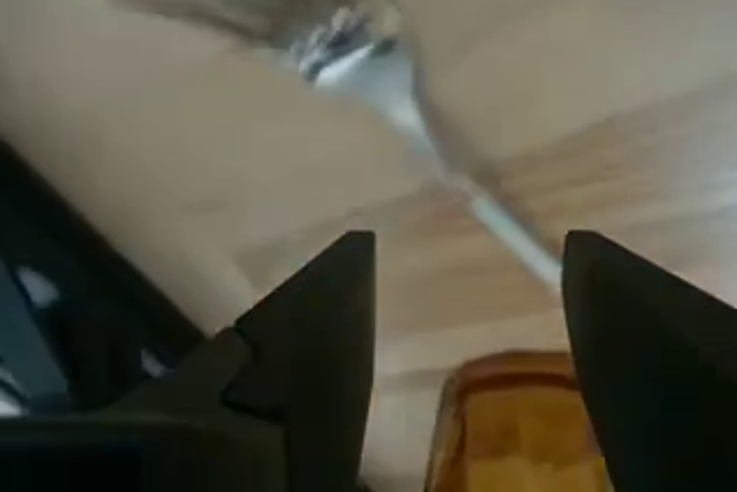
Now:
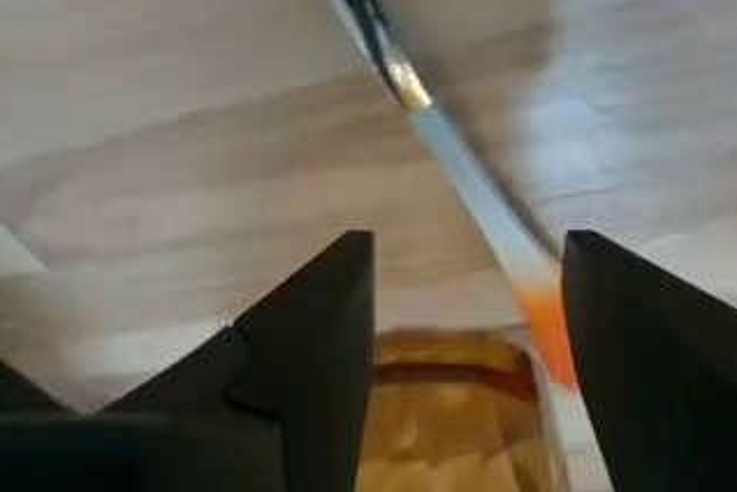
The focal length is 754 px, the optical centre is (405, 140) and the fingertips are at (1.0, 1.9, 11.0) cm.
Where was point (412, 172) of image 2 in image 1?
[478, 240]
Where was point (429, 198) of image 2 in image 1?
[502, 255]
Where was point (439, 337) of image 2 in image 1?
[539, 357]
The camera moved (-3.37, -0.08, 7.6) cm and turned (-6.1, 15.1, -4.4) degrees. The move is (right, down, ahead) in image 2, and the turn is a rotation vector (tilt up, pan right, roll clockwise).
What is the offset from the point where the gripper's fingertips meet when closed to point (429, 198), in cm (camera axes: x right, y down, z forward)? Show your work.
In image 1: (502, 255)
Lens distortion: small
Without the rotation = (502, 255) rotated by (6.1, -15.1, 4.4) degrees = (296, 173)
Parallax in x = 296 − 429 = -133 px
Pixels from centre = 296 − 405 = -109 px
Depth = (focal length × move right − pixels from centre × move ahead) ÷ parallax = (754 × (-3.37) − (-109) × 7.6) ÷ (-133) = (-2540.98 − (-828.4)) ÷ (-133) = -1712.58 ÷ (-133) = 12.9 cm
Right of the camera = (x − centre x) × depth ÷ focal length = (429 − 405) × 12.9 ÷ 754 = 0.4 cm
Down from the camera = (y − centre y) × depth ÷ focal length = (198 − 140) × 12.9 ÷ 754 = 1.0 cm
From the fingertips = (right, down, depth) − fingertips = (0.4, 1.0, 12.9) − (1.0, 1.9, 11.0) = (-0.6, -0.9, 1.9) cm
Between the fingers? no
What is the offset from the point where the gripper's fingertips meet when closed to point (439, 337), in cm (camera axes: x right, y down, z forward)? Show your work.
In image 1: (539, 357)
Lens distortion: small
Without the rotation = (539, 357) rotated by (6.1, -15.1, 4.4) degrees = (324, 272)
Parallax in x = 324 − 439 = -115 px
Pixels from centre = 324 − 405 = -81 px
Depth = (focal length × move right − pixels from centre × move ahead) ÷ parallax = (754 × (-3.37) − (-81) × 7.6) ÷ (-115) = (-2540.98 − (-615.6)) ÷ (-115) = -1925.38 ÷ (-115) = 16.7 cm
Right of the camera = (x − centre x) × depth ÷ focal length = (439 − 405) × 16.7 ÷ 754 = 0.8 cm
Down from the camera = (y − centre y) × depth ÷ focal length = (337 − 140) × 16.7 ÷ 754 = 4.4 cm
From the fingertips = (right, down, depth) − fingertips = (0.8, 4.4, 16.7) − (1.0, 1.9, 11.0) = (-0.2, 2.5, 5.7) cm
Between the fingers? no
